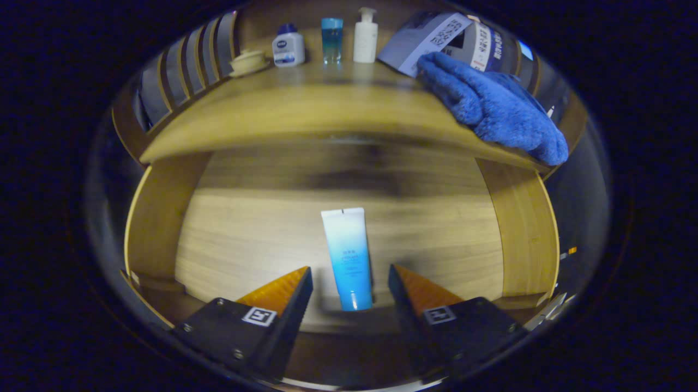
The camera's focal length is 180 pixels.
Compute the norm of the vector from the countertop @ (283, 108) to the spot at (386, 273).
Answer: Approx. 22 centimeters
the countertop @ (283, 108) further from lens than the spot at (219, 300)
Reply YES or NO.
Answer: YES
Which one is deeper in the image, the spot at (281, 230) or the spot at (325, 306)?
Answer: The spot at (281, 230)
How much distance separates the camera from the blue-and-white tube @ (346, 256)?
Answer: Approx. 16 centimeters
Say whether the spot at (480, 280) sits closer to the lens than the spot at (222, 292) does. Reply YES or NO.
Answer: NO
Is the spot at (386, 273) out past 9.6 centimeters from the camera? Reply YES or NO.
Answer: YES
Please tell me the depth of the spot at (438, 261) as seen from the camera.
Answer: Approx. 18 centimeters
